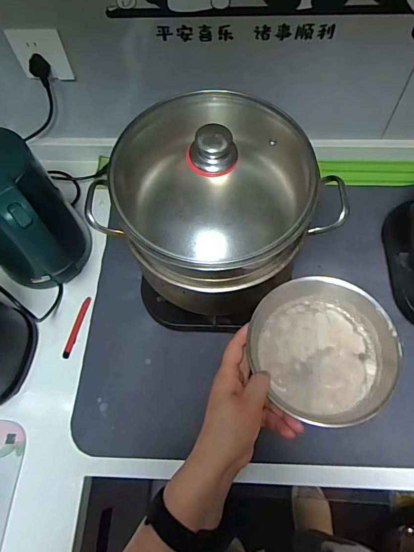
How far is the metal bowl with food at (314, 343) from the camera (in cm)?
46.2
